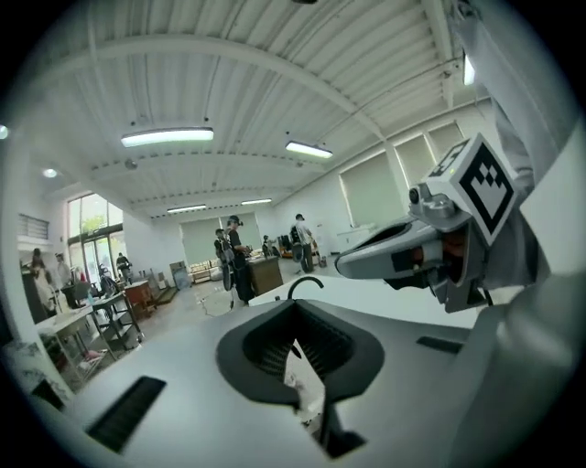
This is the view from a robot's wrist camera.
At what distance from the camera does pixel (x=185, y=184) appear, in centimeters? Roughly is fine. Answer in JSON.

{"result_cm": 286}

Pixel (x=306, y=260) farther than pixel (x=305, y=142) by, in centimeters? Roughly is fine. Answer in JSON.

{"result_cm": 59}

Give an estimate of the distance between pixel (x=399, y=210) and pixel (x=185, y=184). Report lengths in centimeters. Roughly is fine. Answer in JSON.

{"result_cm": 544}

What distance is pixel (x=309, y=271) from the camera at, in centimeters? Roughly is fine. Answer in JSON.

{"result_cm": 336}

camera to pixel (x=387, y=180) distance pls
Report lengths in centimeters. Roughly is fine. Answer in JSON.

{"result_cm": 304}

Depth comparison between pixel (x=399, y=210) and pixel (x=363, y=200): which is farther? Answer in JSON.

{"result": "pixel (x=363, y=200)"}

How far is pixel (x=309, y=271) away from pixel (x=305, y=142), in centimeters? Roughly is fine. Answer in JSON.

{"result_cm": 303}

